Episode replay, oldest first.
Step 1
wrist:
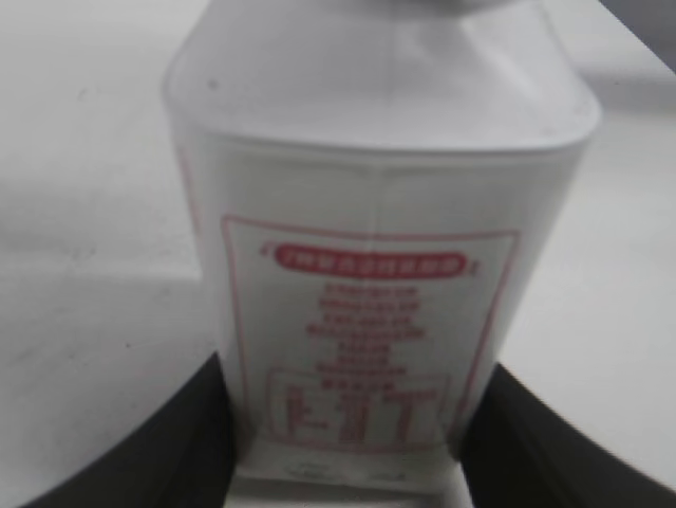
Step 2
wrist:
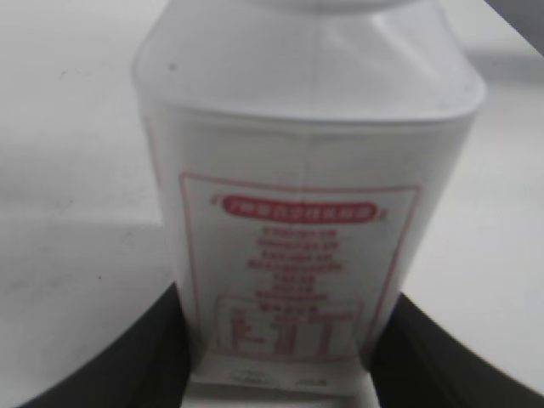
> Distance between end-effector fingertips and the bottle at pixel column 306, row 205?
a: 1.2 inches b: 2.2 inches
b: 2.2 inches
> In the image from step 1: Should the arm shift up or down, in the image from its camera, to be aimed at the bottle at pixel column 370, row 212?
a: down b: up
b: up
